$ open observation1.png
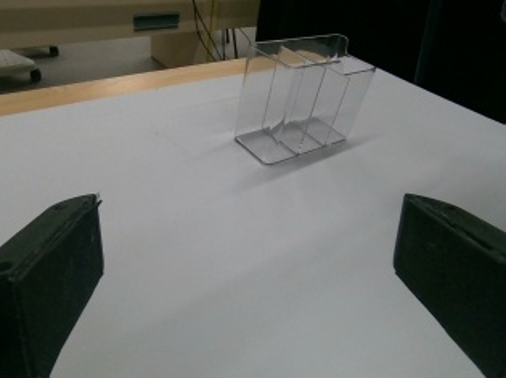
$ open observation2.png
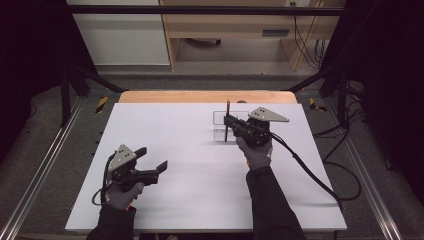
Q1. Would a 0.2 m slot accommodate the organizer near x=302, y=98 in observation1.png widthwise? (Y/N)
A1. Y

